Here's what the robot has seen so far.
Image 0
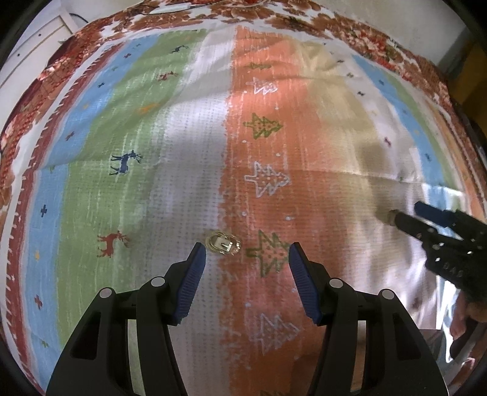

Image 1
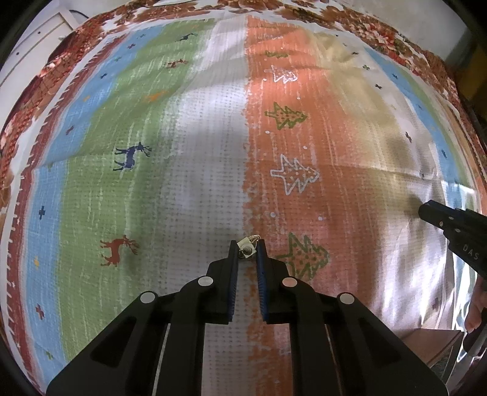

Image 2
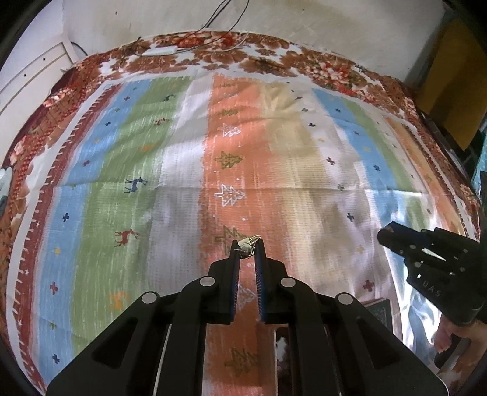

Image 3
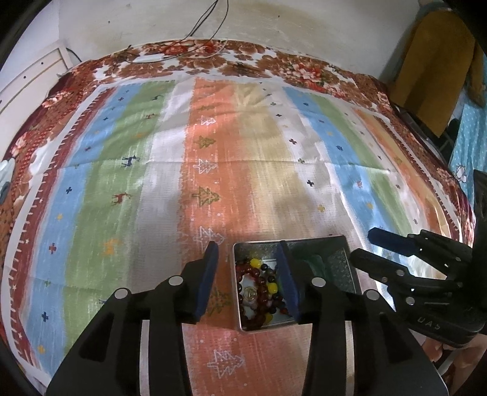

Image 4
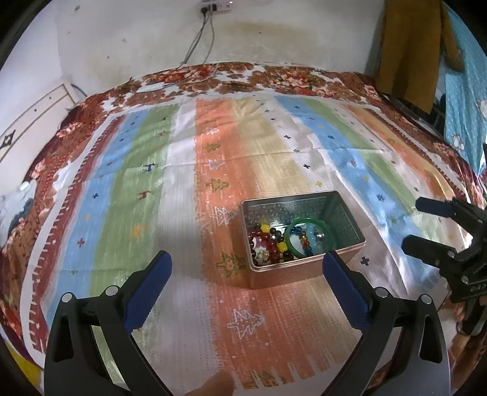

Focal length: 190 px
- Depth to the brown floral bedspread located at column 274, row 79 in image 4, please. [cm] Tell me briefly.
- 80.4 centimeters or so.
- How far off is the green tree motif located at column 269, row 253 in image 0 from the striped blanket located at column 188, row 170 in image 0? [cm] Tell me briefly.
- Close to 10.2 centimeters.
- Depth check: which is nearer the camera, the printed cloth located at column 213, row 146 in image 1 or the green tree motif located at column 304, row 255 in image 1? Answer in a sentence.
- The green tree motif is closer to the camera.
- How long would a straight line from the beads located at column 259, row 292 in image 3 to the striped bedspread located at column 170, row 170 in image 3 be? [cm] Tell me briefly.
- Just about 23.7 centimeters.
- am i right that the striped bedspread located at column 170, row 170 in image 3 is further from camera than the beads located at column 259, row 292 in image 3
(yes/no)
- yes
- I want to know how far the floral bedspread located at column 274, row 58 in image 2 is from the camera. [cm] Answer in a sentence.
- It's about 57.8 centimeters away.
